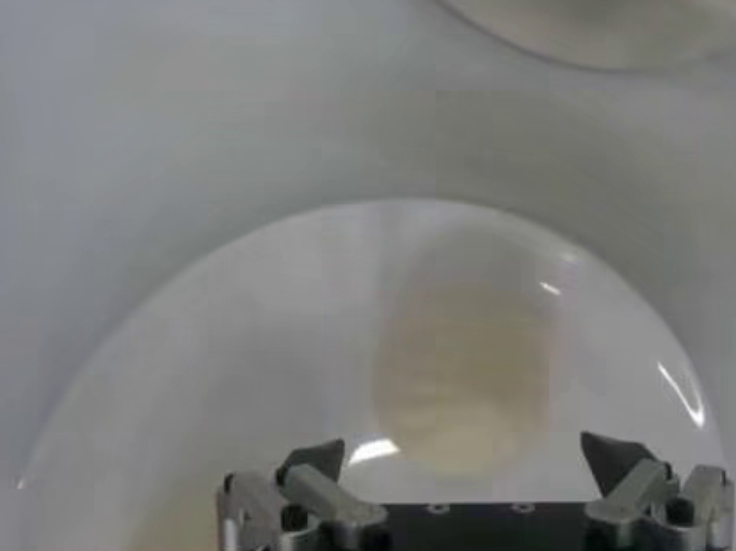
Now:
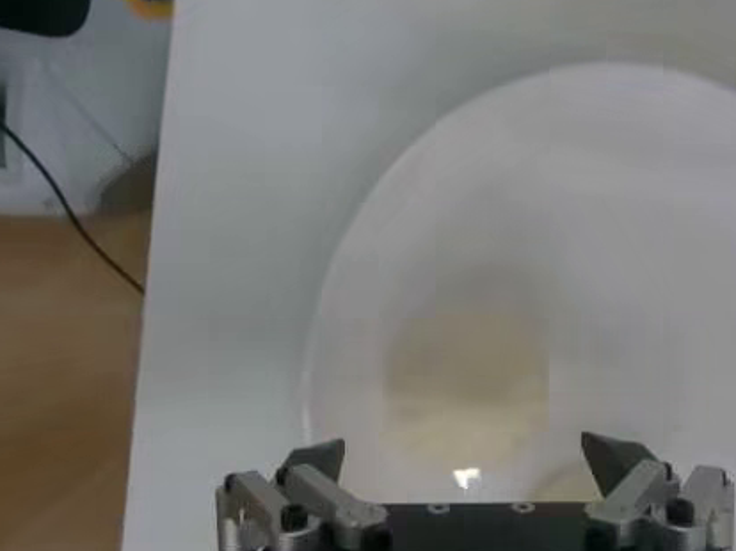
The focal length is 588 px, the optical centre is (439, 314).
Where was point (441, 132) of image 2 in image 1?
[190, 276]
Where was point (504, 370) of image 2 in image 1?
hidden
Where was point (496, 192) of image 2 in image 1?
[272, 338]
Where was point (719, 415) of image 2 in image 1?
out of view
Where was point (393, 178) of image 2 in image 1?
[128, 331]
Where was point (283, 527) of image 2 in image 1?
on the gripper
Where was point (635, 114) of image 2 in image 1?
[436, 251]
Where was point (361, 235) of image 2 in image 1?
[86, 399]
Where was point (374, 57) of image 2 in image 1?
[132, 177]
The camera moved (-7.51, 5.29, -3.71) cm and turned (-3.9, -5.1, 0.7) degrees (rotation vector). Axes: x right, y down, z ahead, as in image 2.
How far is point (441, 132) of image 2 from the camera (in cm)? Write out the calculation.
Match in image 1: (190, 276)
Lens distortion: small
Without the rotation = (190, 276) rotated by (3.9, 5.1, -0.7) degrees = (248, 240)
Disparity in x = 248 − 441 = -193 px
Pixels from centre = 248 − 439 = -191 px
Depth = (focal length × move right − pixels from centre × move ahead) / disparity = (588 × (-7.51) − (-191) × (-3.71)) / (-193) = (-4415.88 − 708.61) / (-193) = -5124.49 / (-193) = 26.6 cm
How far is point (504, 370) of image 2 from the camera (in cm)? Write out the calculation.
Match in image 1: hidden, so can't triangulate
Depth by eye ≈ 30.0 cm
